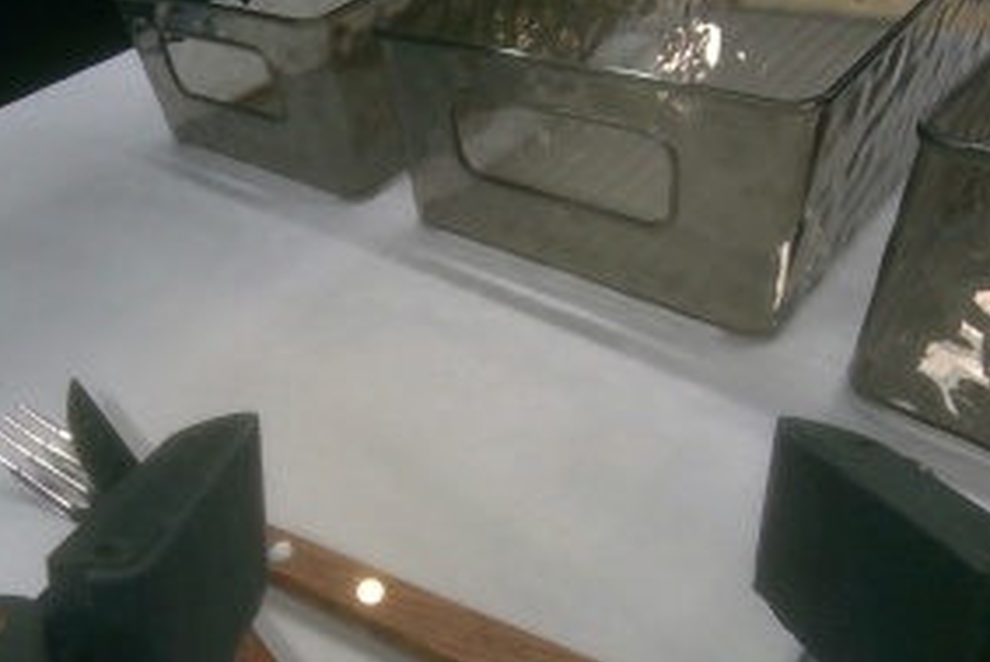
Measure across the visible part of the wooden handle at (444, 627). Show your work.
Physical size ≈ 1.3 cm
Endpoints: (431, 659), (454, 604)
Apparent size = √((454 - 431)² + (659 - 604)²) = 60 px
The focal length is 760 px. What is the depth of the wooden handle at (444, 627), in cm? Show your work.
Depth = focal length × physical size / apparent size = 760 × 1.3 / 60 = 16.5 cm
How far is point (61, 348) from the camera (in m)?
0.289
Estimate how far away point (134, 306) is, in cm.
30.1
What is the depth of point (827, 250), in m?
0.237
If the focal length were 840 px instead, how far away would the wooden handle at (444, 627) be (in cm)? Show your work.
Depth = focal length × physical size / apparent size = 840 × 1.3 / 60 = 18.2 cm
